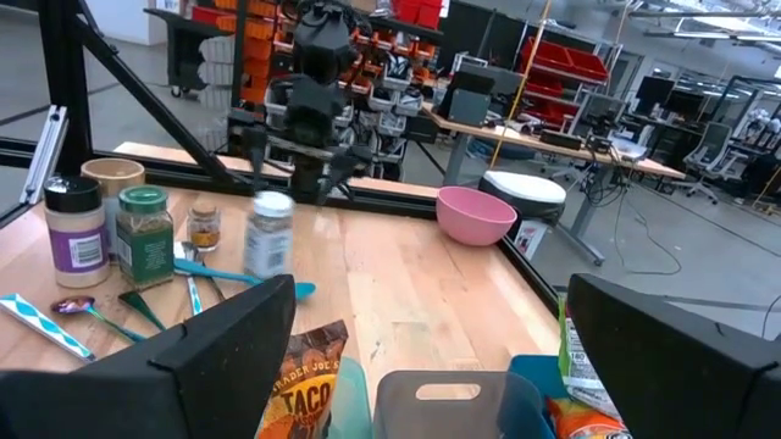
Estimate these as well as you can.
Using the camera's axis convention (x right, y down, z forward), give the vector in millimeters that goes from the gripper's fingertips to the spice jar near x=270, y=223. (-155, -16, 360)
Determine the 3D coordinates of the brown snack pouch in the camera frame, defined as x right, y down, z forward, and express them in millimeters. (-65, 131, 270)
